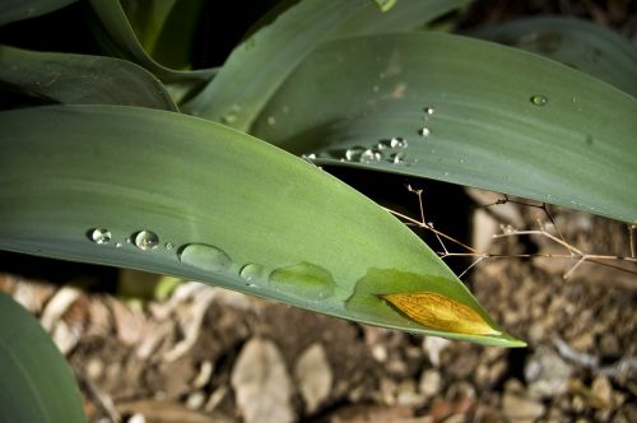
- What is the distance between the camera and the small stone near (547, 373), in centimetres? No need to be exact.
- 38 centimeters
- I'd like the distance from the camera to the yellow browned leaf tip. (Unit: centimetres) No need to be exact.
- 22 centimeters
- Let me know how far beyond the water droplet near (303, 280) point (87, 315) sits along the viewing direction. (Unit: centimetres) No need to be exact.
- 16 centimeters
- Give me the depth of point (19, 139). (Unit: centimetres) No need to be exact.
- 26 centimeters
